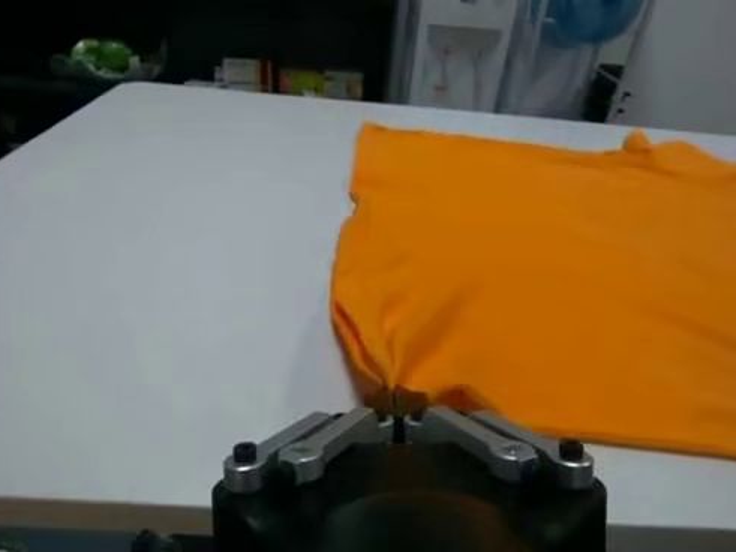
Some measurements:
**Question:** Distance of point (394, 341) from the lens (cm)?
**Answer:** 28.9 cm.

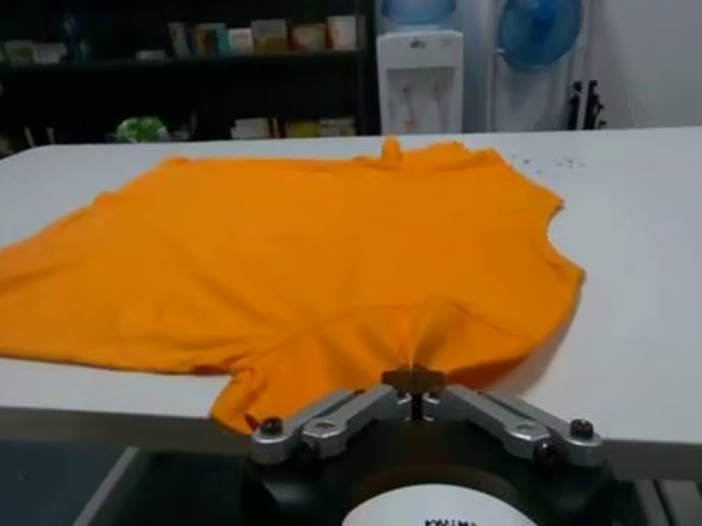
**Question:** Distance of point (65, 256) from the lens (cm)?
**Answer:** 46.5 cm.

